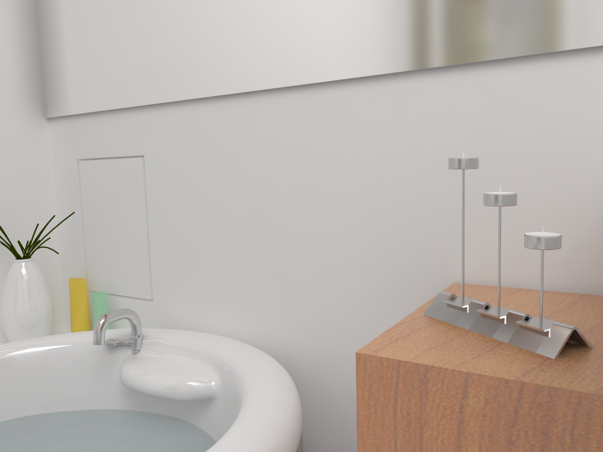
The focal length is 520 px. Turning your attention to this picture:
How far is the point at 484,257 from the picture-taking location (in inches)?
31.5

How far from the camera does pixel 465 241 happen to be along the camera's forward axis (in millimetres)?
812

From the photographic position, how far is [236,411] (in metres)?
0.82

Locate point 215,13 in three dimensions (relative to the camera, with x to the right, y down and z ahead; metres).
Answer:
(-0.17, -0.41, 1.01)

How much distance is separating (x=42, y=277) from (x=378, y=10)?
0.95 metres

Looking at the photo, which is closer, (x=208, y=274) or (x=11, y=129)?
(x=208, y=274)

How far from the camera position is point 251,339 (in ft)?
3.47

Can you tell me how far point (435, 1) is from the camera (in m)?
0.79

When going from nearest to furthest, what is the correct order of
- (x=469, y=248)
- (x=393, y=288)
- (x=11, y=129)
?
1. (x=469, y=248)
2. (x=393, y=288)
3. (x=11, y=129)

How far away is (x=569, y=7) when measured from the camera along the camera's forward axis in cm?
70

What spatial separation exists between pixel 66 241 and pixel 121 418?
547mm

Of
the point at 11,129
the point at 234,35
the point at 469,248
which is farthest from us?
the point at 11,129

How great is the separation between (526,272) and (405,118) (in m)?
0.30

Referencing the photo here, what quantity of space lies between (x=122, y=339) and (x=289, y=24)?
2.28ft

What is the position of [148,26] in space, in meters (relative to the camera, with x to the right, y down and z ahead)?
(-0.32, -0.42, 1.11)

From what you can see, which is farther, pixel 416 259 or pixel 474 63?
pixel 416 259

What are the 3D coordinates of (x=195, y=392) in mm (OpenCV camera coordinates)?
(-185, 290, 907)

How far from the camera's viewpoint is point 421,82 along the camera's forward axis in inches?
32.4

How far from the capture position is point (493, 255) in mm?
791

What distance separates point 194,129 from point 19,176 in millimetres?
514

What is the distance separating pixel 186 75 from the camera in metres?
1.07

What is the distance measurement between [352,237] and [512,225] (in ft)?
0.87

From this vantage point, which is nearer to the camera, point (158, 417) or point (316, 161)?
point (316, 161)
